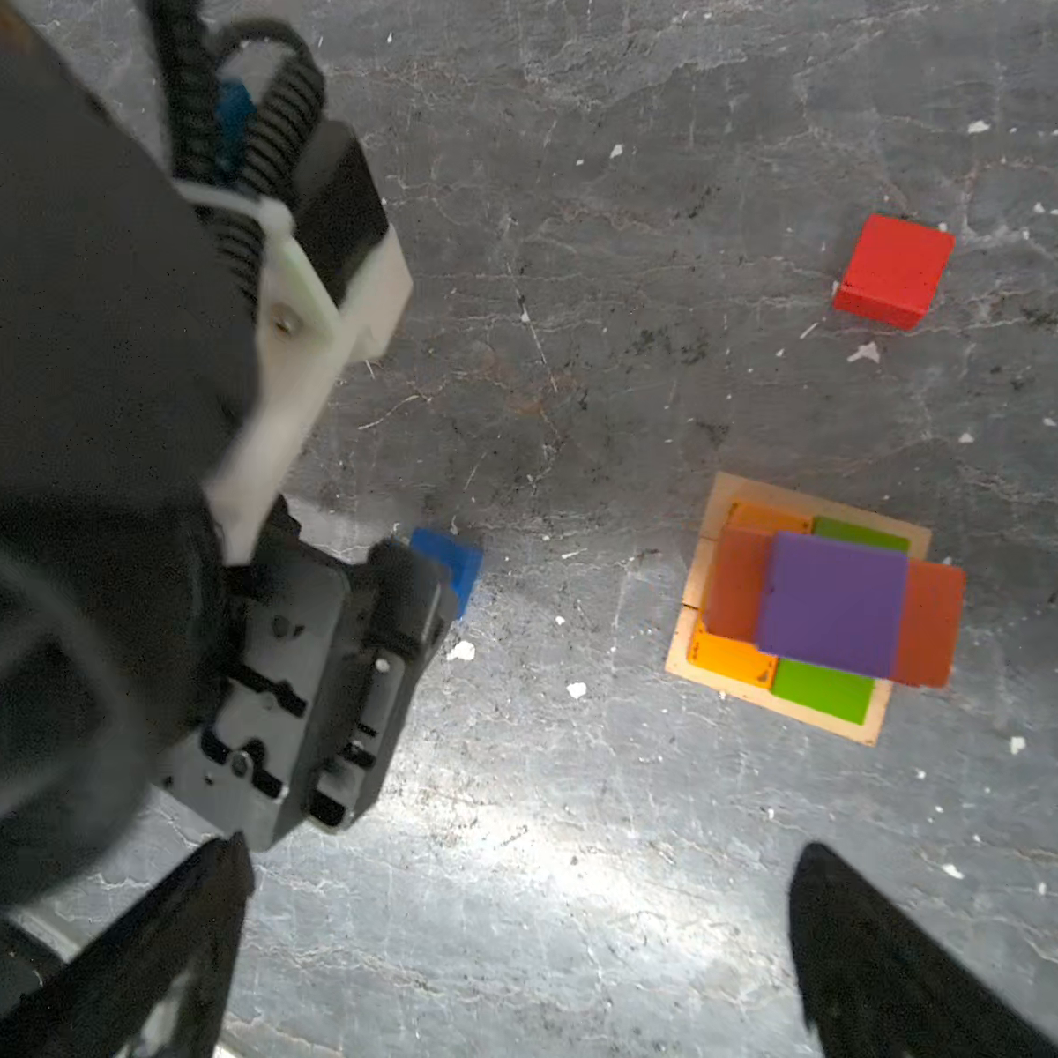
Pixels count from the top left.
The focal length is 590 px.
Would the camera flash's light be weaker by the time it reached the tower than at the loose red cube at pixel (891,270)?
Answer:
no
Should a centred tool travel away from or towards the left side of the frame to grab the loose red cube at pixel (891,270)?
Answer:
away from
If the image is covered over from the top downward, is the tower hidden before the loose red cube at pixel (891,270)?
Answer:
no
Does the tower come before or after the image centre in a left-to-right scan?
Answer:
after
Sorting by position in the frame with the lowest in the image listed first, which of the loose red cube at pixel (891,270) or the tower comes first?
Answer:
the tower
Which side of the frame, left or right, is free of the tower?
Answer:
left
